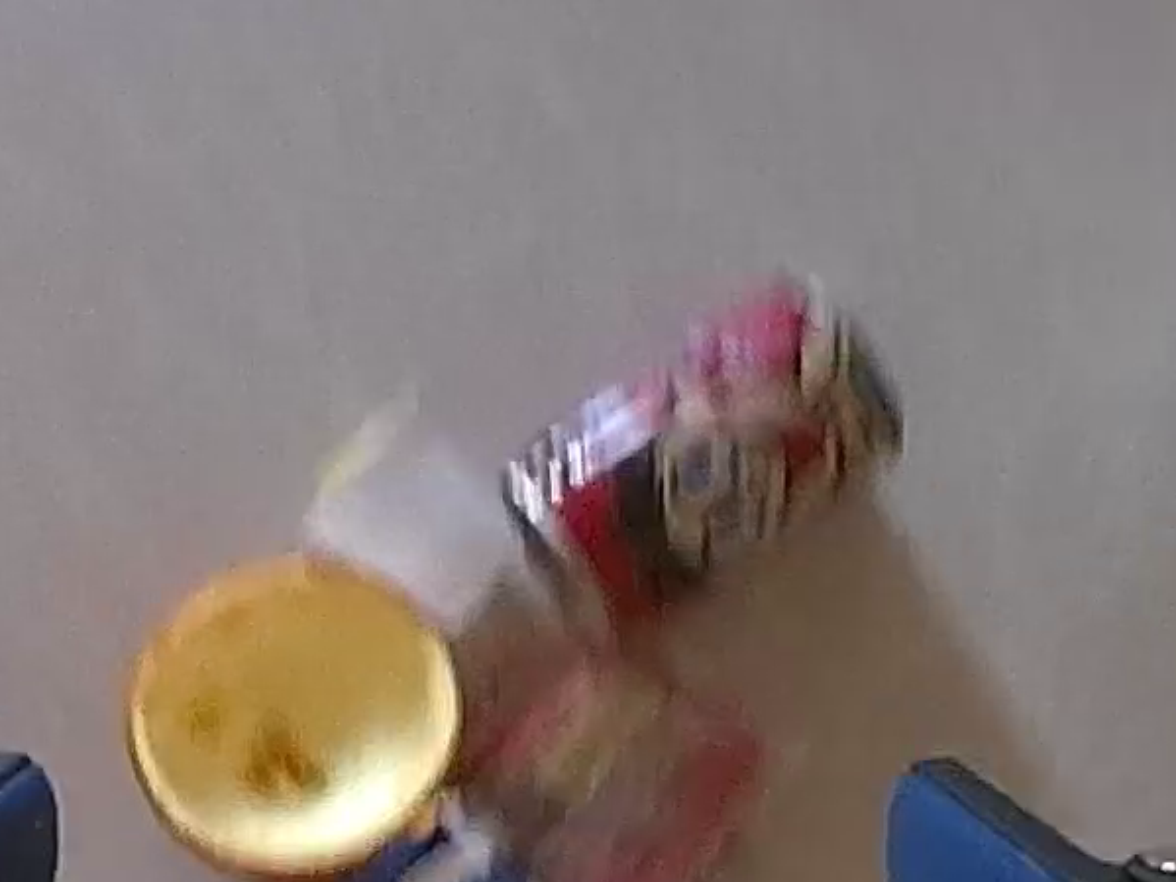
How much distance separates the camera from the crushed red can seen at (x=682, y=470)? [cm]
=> 31.4 centimeters or so.
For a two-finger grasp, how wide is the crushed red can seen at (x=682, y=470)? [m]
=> Close to 0.047 meters.
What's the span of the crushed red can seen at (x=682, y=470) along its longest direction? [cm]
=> It measures roughly 8.7 centimeters.
